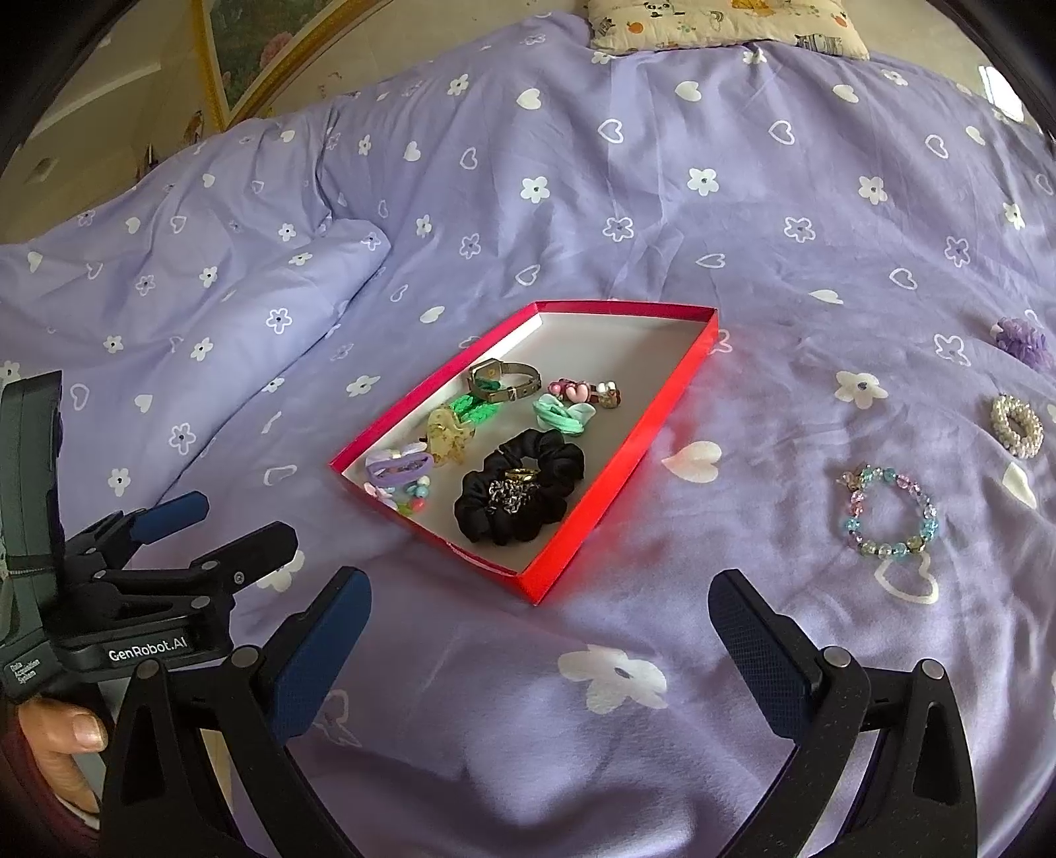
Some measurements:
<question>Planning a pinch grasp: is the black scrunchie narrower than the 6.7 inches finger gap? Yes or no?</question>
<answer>Yes.</answer>
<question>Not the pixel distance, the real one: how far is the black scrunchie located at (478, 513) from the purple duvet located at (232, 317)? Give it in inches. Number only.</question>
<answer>23.2</answer>
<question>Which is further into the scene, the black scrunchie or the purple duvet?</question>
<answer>purple duvet</answer>
